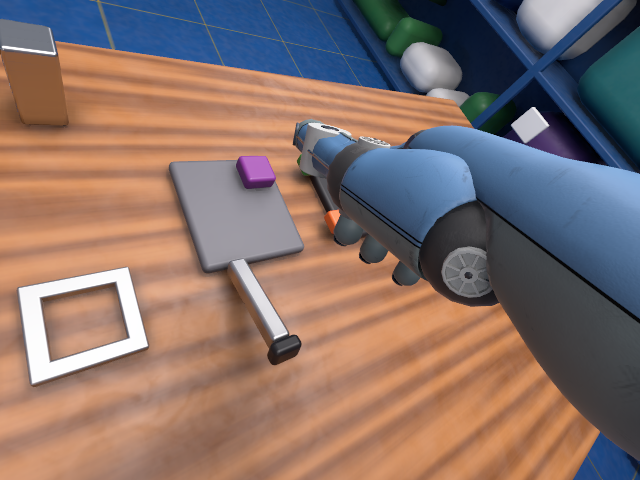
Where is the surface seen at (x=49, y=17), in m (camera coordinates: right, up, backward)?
(-1.224, 1.007, -1.490)

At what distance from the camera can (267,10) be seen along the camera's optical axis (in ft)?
7.980

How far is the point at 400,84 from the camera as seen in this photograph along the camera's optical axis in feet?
8.758

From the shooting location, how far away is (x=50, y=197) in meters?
0.396

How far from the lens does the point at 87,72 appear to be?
1.659ft

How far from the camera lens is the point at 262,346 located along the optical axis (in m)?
0.427

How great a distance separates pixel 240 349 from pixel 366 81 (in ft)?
8.698

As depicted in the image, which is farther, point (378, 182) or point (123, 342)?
point (123, 342)

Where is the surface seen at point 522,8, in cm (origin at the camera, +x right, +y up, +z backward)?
(122.4, 140.0, -199.1)

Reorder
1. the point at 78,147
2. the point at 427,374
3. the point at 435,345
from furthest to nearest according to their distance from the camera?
the point at 435,345
the point at 427,374
the point at 78,147

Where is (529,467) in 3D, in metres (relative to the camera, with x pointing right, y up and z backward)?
(0.339, -0.368, -0.533)

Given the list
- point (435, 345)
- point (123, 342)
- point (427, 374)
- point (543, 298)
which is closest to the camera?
point (543, 298)

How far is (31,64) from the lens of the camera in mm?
364

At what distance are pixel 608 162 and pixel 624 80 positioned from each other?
0.416m

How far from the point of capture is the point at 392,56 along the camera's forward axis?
2872mm

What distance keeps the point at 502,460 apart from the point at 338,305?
1.160ft

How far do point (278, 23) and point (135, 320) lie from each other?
8.703 ft

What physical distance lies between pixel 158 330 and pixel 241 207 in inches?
7.96

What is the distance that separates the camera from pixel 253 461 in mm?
362

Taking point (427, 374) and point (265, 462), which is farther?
point (427, 374)

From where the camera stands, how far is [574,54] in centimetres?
207.2

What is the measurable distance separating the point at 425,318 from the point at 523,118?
190.1cm

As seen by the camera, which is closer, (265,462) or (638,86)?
(265,462)
